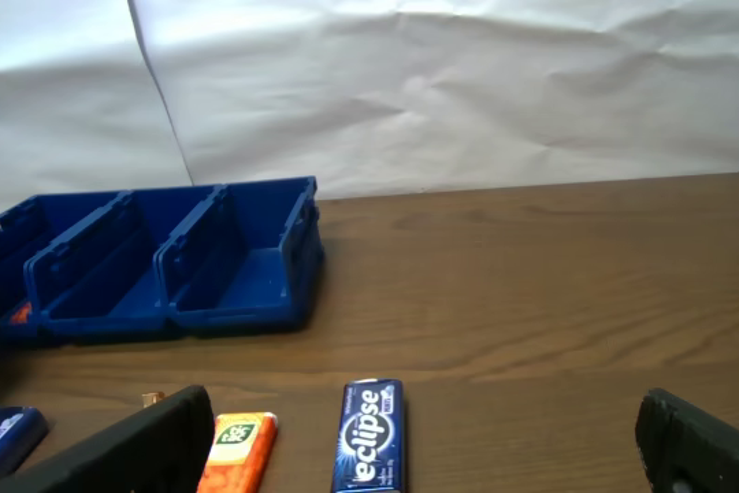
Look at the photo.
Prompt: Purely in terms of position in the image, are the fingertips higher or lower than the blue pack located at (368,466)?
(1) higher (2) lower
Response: 1

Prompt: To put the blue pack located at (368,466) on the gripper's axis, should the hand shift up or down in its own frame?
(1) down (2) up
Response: 1

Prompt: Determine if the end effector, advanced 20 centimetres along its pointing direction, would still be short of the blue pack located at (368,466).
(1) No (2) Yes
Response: 1

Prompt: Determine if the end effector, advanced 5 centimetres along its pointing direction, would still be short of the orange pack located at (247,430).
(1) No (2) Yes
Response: 2

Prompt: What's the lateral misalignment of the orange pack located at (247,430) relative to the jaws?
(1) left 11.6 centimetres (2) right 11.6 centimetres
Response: 1

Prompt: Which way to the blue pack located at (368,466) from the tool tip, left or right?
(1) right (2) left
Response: 2

